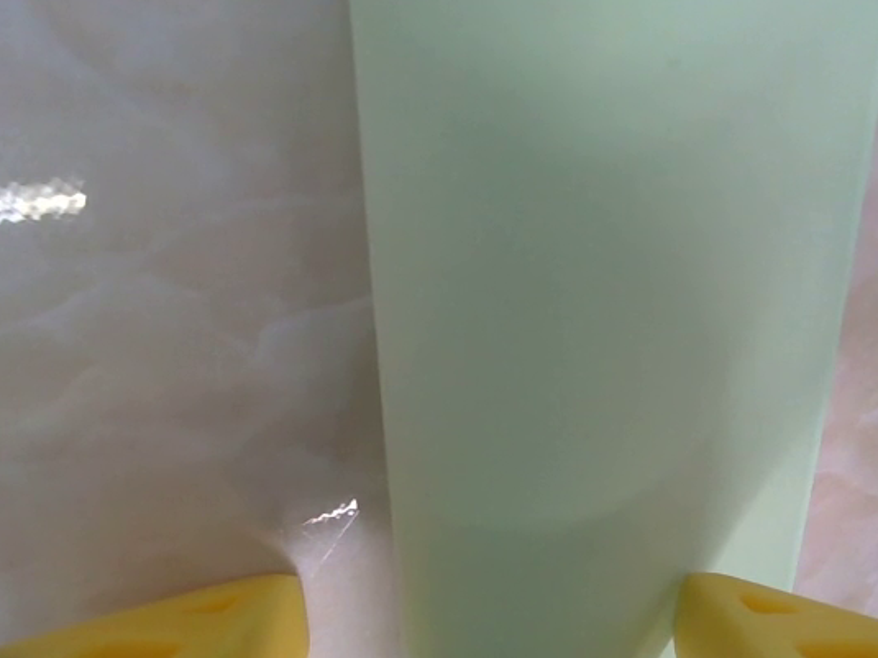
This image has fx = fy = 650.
Input: Up or down, going by the wrist camera, to point the end effector at the pale mint-green paper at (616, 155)? Answer in a sentence.
Output: To face the pale mint-green paper head-on, the arm should shift in its camera frame up.
Input: The gripper must shift which way to line up with the pale mint-green paper, left or right? Answer in a sentence.
Output: In this image, the pale mint-green paper sits on the gripper's right.
Input: find the forward offset of the pale mint-green paper from the fingertips along the gripper's pointing direction
Round it. Answer in a sentence.
Output: The along-axis distance from the fingertips to the pale mint-green paper works out to 2 centimeters.
